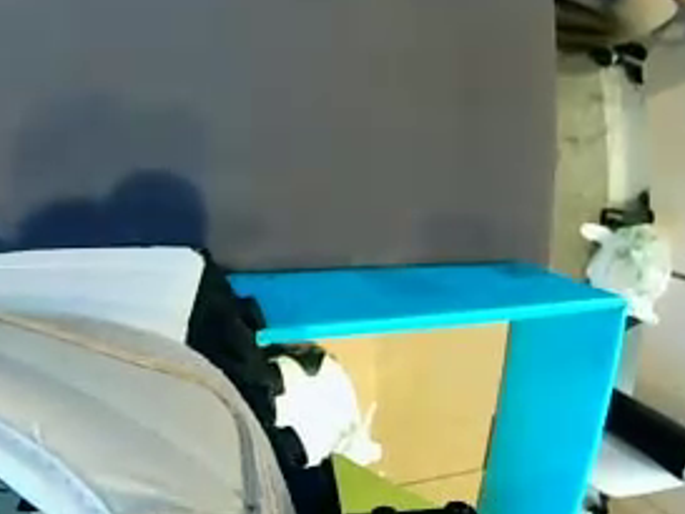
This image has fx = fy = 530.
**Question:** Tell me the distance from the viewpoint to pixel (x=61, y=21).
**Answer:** about 31.1 centimetres

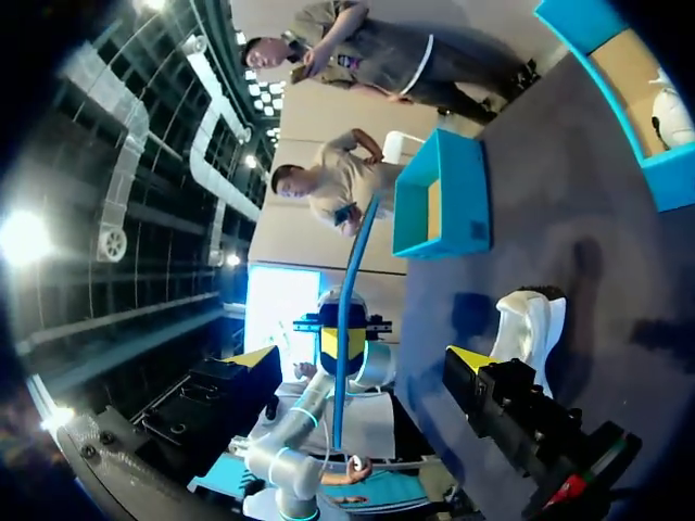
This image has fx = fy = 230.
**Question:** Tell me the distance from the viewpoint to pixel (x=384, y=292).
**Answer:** about 216.5 centimetres

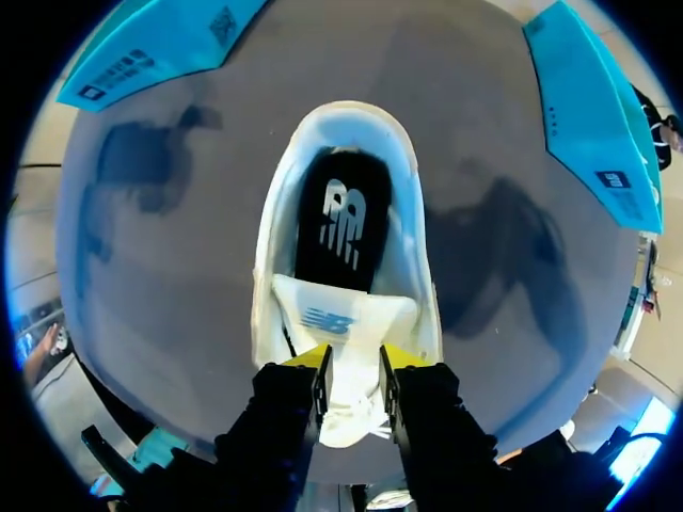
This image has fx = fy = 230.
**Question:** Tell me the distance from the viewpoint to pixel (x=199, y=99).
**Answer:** about 15.0 centimetres

